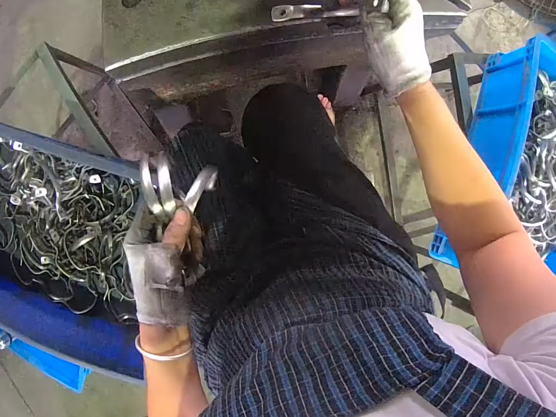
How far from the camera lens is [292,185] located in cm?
49.3

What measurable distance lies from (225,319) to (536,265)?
0.357 metres

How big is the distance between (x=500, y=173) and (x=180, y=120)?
0.698 metres

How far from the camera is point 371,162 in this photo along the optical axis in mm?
1099

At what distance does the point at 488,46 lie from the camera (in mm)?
1067

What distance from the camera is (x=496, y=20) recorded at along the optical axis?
107.0 cm

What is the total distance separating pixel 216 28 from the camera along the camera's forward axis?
29.3 cm

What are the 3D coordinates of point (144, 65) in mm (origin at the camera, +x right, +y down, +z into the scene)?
(-148, -147, 314)

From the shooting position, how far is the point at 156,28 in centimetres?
28.5

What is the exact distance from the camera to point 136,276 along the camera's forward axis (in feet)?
0.947

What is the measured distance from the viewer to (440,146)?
0.280m

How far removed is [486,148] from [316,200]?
329 mm

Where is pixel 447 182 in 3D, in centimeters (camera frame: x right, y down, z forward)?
(16.0, -2.4, 28.7)

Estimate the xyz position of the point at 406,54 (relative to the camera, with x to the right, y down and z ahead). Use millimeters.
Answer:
(104, -130, 245)

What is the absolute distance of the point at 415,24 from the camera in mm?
241

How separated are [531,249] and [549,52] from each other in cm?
49.7
